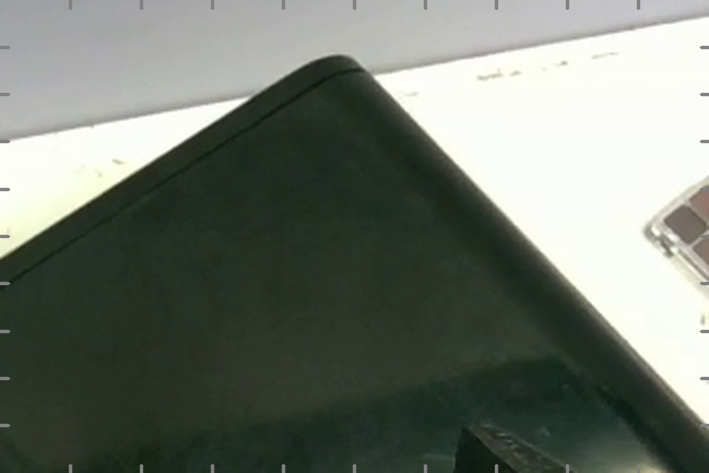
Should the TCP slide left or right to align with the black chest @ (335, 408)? Right
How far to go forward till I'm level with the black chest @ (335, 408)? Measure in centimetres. About 5.0 centimeters
